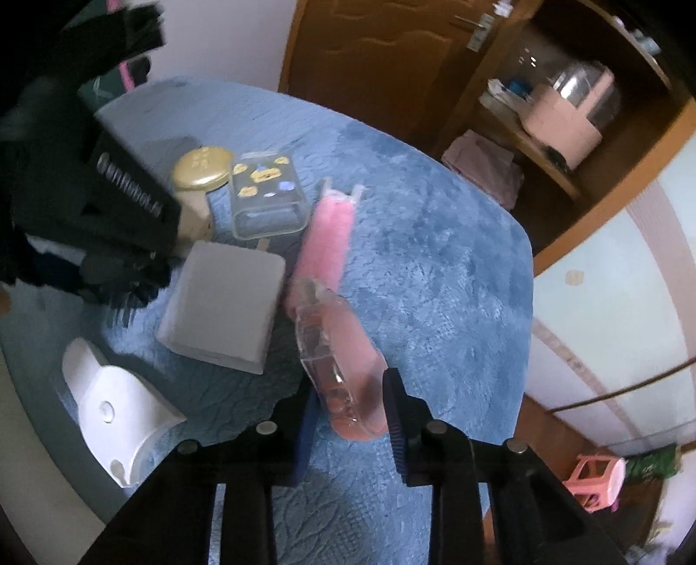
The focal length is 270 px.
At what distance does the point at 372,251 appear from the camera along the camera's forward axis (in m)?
0.18

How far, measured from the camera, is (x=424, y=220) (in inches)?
8.27

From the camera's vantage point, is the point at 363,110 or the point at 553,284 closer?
the point at 553,284

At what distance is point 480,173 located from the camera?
2.234 feet

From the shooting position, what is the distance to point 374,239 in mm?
186

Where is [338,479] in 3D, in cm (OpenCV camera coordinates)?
(-0.7, 8.8, 11.7)

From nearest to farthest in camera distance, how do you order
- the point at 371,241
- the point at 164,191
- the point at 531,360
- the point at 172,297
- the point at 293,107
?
the point at 164,191, the point at 172,297, the point at 371,241, the point at 293,107, the point at 531,360

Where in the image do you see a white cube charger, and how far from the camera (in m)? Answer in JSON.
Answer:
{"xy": [226, 300], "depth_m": 0.112}

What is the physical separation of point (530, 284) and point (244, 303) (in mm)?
247

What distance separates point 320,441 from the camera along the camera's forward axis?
0.405 ft

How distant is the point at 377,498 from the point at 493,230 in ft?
0.82

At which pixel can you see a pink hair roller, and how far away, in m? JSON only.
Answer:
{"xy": [329, 234], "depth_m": 0.151}

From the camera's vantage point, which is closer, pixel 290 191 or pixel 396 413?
pixel 396 413

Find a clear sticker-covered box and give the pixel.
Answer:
(265, 195)

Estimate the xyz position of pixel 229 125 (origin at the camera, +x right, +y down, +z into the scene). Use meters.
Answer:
(-0.126, -0.187, 0.208)

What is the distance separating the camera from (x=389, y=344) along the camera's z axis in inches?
6.12

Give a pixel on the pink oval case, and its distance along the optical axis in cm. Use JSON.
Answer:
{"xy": [344, 361], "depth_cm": 10.8}

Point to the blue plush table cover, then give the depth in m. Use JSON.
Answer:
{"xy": [435, 268], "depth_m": 0.190}

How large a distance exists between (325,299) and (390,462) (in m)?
0.09

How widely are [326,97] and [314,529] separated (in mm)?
1444

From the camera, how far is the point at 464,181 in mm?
262

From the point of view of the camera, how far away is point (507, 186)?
2.285 ft
